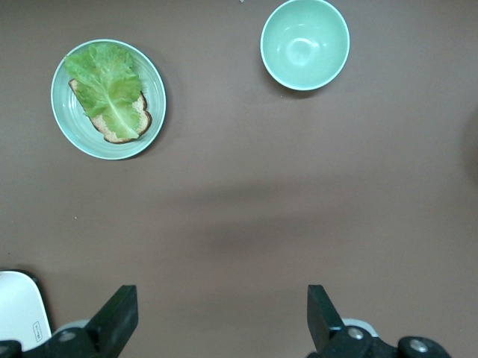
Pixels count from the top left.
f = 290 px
With the gripper as reference, the green bowl seen at (306, 37) sits to the right.
The green bowl seen at (306, 37) lies ahead of the gripper tips, along the gripper axis, by 33.2 centimetres.
On the wrist cam picture, the green bowl seen at (306, 37) is away from where the fingers aim, vertically, by 27.1 centimetres up.
